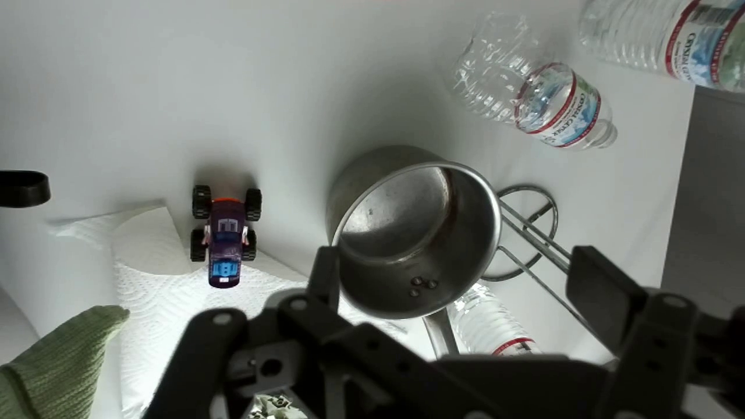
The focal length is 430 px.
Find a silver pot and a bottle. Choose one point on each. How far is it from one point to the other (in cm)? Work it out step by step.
Silver pot: at (412, 211), depth ≈ 43.0 cm
Bottle: at (521, 89), depth ≈ 35.9 cm
Gap across the image ≈ 13.4 cm
Depth gap = 43.0 - 35.9 = 7.1 cm
Distance = sqrt(gap across the image^2 + depth gap^2) = sqrt(13.4^2 + 7.1^2) = 15.2 cm
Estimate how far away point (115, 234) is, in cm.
33.0
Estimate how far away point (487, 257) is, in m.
0.38
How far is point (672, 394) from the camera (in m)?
0.07
